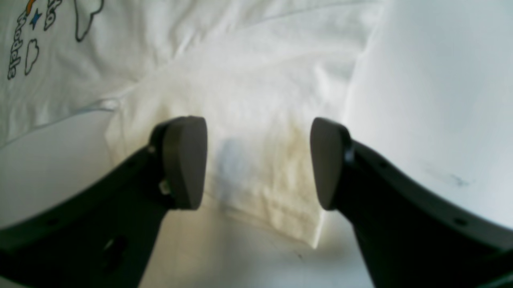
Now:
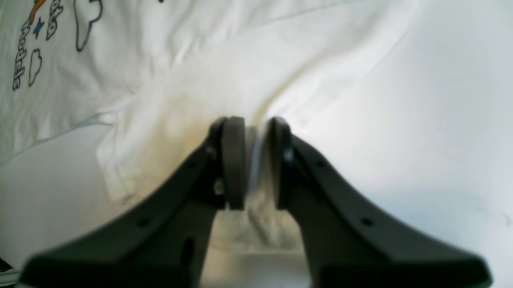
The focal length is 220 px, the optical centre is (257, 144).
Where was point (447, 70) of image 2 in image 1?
[412, 77]
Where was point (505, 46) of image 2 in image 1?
[454, 60]
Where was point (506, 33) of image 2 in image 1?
[455, 51]
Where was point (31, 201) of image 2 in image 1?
[32, 186]
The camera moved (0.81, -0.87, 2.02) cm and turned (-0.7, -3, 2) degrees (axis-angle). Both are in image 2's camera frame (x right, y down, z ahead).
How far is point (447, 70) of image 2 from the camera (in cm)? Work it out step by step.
In image 1: (412, 77)
Lens distortion: small
With the camera's turn undone = (412, 77) rotated by (0.7, 3, -2) degrees = (428, 66)
Parallax in x = 428 - 447 = -19 px
Pixels from centre = 428 - 257 = 171 px
Depth = (focal length × move right - pixels from centre × move ahead) / parallax = (220 × 0.81 - 171 × 2.02) / (-19) = (178.2 - 345.42) / (-19) = -167.22 / (-19) = 8.8 cm
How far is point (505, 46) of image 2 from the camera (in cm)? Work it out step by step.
In image 1: (454, 60)
Lens distortion: too large to triangulate
Depth ≈ 7.7 cm
